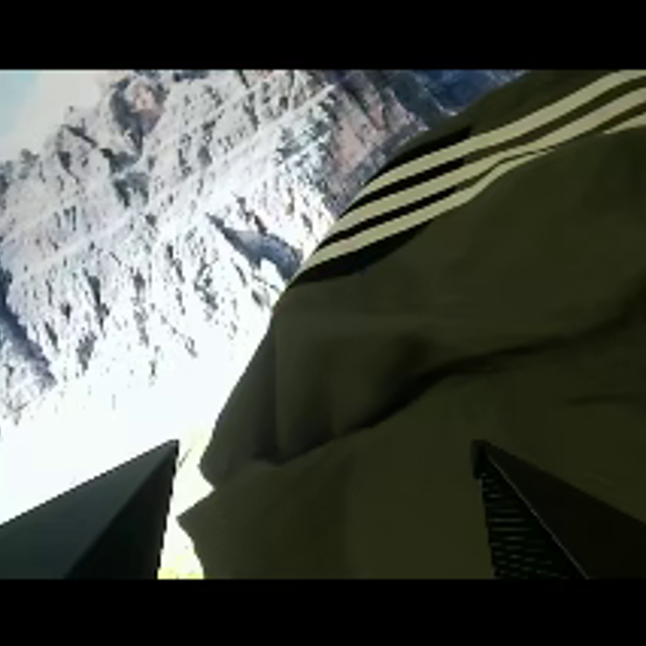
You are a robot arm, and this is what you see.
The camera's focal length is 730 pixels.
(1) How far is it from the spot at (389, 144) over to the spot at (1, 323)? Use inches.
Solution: about 14.8 inches
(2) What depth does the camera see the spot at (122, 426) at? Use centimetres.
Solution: about 58.1 centimetres
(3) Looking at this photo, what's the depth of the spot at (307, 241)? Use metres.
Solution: about 0.582 metres
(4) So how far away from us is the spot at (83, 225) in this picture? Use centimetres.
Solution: about 65.3 centimetres
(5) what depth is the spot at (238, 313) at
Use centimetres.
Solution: about 58.2 centimetres
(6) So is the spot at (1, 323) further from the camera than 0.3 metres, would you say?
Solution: yes
